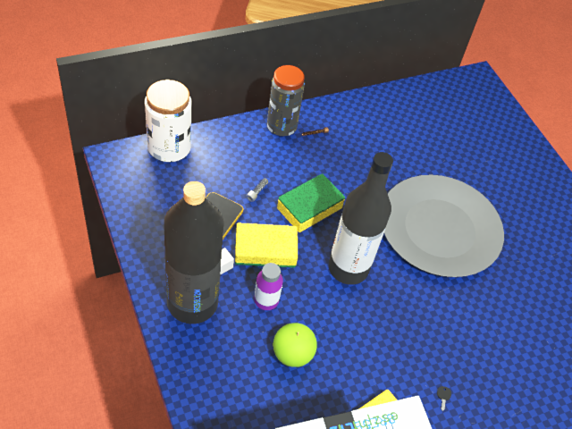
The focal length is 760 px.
[request] Which lies at a shorter distance from the camera: the spot at 362,243 or the bolt at 256,190?
[reply] the spot at 362,243
[request] How far from the camera would you say the bottle at 362,224 is?
[reply] 1.21 m
[request] If you measured straight from the plate at 443,226 to the bottle at 362,224 with a ruler, what would you get?
[reply] 0.30 m
[request] Which is the far one, the spot at 116,395 or the jar at 168,121?
[reply] the spot at 116,395
